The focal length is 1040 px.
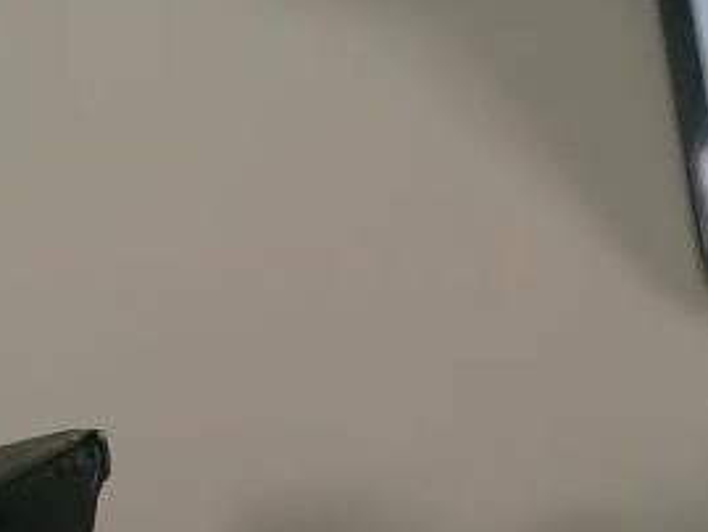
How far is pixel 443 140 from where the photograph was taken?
18.3 centimetres

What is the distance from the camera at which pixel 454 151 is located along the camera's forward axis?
0.591 feet

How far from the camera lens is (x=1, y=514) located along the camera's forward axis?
0.073 metres

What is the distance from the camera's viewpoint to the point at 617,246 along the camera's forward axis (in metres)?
0.172

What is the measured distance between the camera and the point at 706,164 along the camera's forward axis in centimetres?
15.9

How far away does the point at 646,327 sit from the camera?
161 mm

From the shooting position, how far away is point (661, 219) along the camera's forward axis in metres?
0.175
